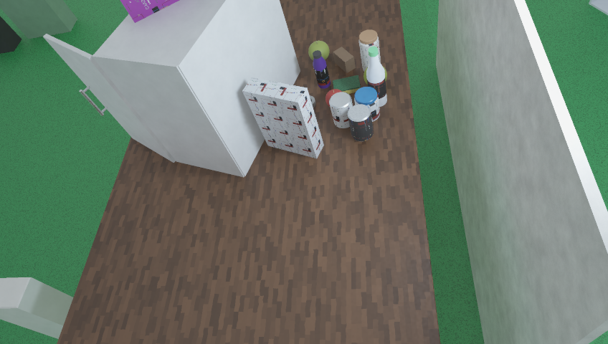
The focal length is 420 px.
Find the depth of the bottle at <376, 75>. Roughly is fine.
4 feet.

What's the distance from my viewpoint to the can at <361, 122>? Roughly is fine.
4 feet.

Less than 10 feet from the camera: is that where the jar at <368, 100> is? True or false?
True.

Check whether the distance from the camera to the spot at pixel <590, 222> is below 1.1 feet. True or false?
False.

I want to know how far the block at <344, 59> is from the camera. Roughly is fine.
5 feet.

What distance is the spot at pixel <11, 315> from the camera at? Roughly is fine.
5 feet.

